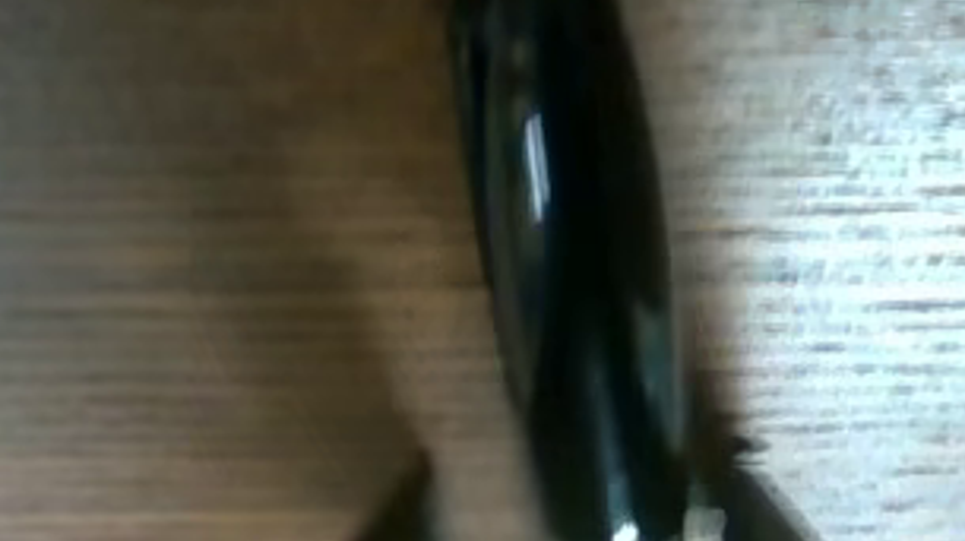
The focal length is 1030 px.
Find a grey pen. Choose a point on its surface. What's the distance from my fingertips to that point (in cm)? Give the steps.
Where the fingertips would meet: pixel (583, 515), depth ≈ 9.5 cm
Grey pen: pixel (548, 99), depth ≈ 6.8 cm
Ahead = object depth − fingertip depth = 6.8 − 9.5 = -2.7 cm
Right of the fingertips ≈ -0.2 cm
Down from the fingertips ≈ -3.7 cm
Total distance = √(ahead² + right² + down²) = √((-2.7)² + (-0.2)² + (-3.7)²) = 4.6 cm
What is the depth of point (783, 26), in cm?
7.5
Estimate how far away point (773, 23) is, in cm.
7.5
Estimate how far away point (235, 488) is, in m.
0.097
